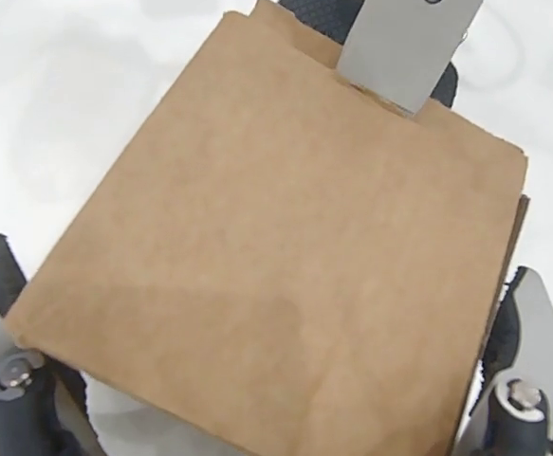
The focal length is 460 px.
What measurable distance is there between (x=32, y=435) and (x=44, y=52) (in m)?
0.161

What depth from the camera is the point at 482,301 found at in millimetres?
98

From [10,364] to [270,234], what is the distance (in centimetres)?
5.5

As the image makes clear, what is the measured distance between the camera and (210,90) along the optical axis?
0.106m

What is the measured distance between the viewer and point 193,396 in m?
0.081

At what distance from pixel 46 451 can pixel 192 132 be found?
68 mm

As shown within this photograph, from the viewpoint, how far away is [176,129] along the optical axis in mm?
102

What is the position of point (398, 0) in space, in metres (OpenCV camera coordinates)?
(0.026, -0.049, 0.098)

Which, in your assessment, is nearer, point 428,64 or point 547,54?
point 428,64

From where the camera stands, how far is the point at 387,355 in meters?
0.092

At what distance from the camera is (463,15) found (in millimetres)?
97

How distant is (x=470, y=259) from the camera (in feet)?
0.334

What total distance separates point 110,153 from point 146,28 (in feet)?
0.212

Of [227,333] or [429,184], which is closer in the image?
[227,333]

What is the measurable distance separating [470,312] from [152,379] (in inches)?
2.64

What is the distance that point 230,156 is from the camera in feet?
0.333

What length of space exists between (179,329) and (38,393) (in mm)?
26

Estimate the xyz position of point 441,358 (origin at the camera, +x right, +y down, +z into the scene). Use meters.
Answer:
(0.034, 0.027, 0.093)

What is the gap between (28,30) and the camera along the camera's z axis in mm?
184

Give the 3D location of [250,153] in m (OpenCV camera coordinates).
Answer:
(-0.006, -0.017, 0.103)

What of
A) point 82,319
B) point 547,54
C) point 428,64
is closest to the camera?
point 82,319

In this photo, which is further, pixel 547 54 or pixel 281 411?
pixel 547 54

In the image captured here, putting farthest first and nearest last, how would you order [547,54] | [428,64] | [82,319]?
[547,54] → [428,64] → [82,319]
